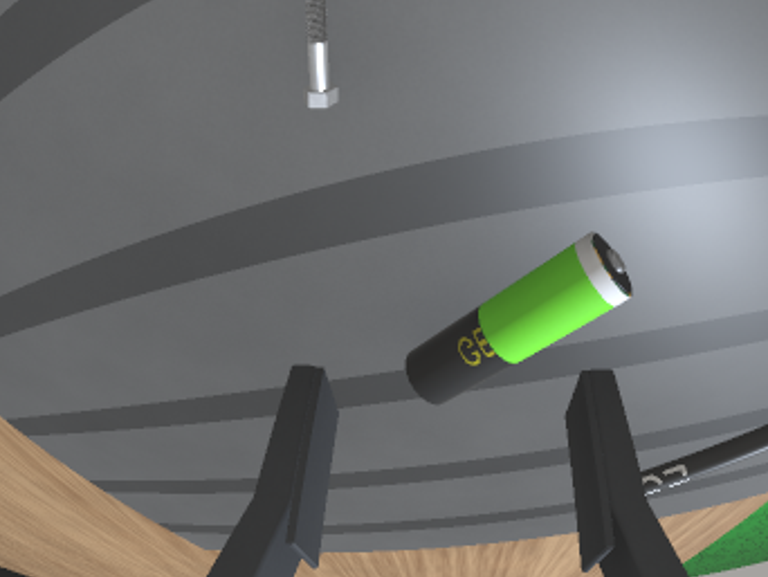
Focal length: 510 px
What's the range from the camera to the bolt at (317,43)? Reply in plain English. Its depth is about 2.4 inches.
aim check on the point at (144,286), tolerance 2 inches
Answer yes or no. no
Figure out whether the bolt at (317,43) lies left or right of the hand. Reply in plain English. I'm going with left.
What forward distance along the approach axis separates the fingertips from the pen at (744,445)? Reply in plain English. The pen at (744,445): 0.5 inches.
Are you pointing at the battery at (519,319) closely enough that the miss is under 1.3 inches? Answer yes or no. yes
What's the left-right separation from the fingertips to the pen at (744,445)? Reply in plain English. Maybe 4.1 inches right.
